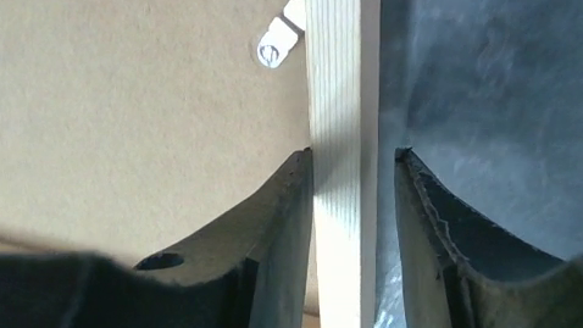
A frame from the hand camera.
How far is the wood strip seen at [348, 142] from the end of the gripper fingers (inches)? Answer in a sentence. The straight-line distance between the gripper tips and the wood strip seen at [348, 142] is 0.3 in.
